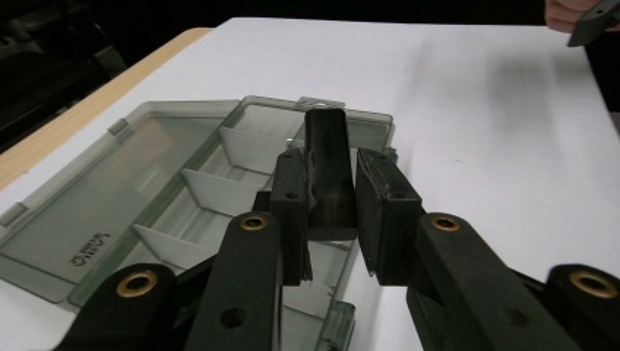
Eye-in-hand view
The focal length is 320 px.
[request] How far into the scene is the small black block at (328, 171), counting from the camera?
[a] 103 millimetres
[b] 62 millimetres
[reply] [a]
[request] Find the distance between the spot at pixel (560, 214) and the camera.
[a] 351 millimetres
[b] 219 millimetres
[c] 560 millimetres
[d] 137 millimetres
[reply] [b]
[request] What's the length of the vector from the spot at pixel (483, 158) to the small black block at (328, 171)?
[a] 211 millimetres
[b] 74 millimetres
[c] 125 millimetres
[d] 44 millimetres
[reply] [a]
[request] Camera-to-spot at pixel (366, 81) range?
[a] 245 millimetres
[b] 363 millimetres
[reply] [b]
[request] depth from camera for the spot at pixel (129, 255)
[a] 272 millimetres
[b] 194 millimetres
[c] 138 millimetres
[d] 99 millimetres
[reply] [b]
